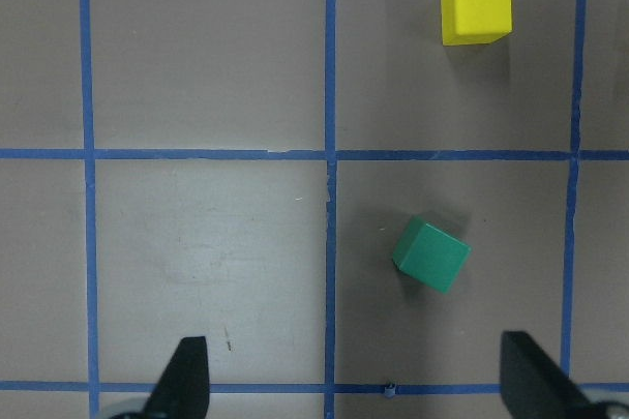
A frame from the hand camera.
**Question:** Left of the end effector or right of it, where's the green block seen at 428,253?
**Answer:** For the green block seen at 428,253, it's right.

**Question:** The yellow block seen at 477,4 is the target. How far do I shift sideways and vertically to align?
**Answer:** You'd go 0.128 m to the right and 0.173 m up.

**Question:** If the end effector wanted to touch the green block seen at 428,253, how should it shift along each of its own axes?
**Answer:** The hand-frame displacement from the fingertips to the green block seen at 428,253 is 0.089 m to the right, 0.045 m down and 0.265 m forward.

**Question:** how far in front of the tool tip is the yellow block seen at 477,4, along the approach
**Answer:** Roughly 0.280 m ahead of the tips.

